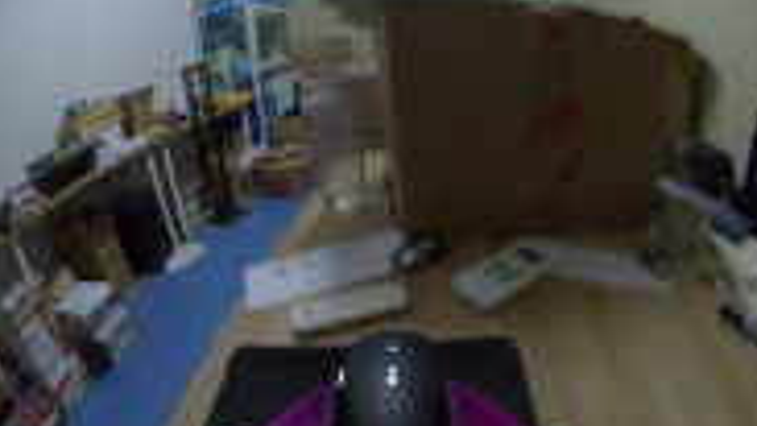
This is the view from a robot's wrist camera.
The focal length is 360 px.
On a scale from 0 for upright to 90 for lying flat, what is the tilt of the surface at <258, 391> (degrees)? 89°
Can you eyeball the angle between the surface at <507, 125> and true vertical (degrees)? 0°
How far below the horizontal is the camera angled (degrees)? 25°
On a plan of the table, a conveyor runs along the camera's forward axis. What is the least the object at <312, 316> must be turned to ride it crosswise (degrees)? 16°
